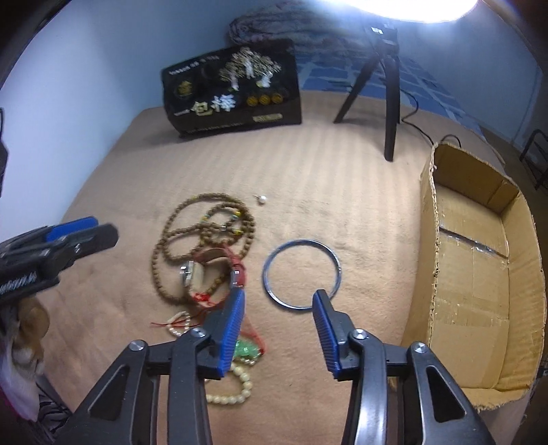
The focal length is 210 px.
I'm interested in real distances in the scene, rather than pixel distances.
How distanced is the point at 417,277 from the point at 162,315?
25.4cm

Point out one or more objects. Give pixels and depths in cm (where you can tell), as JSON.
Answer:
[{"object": "cream bead bracelet", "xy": [233, 387]}, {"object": "red-strapped wristwatch", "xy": [212, 270], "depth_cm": 20.3}, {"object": "black printed pouch", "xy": [233, 92], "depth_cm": 27.7}, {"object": "ring light tripod", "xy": [392, 91]}, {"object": "single pearl-like bead", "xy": [262, 199], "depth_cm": 23.6}, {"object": "open cardboard box", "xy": [480, 267]}]

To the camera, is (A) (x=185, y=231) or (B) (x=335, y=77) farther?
(B) (x=335, y=77)

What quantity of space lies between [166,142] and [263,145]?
21.9 centimetres

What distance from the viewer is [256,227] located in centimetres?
22.3

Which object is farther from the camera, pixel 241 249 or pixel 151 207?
pixel 151 207

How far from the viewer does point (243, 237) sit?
0.718ft

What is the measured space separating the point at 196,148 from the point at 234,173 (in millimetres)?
116

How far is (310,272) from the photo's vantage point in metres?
0.190

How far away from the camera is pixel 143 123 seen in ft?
1.447

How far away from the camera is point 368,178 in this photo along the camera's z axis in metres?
0.239

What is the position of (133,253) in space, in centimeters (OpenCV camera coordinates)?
(-18.6, 2.0, 23.0)

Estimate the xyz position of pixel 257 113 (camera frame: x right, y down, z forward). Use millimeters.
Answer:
(-29, -202, 298)

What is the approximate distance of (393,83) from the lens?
193 millimetres

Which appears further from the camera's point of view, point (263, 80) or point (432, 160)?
point (263, 80)

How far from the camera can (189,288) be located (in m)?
0.180

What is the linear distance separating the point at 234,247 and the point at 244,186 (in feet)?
0.281

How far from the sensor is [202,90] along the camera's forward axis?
271 millimetres
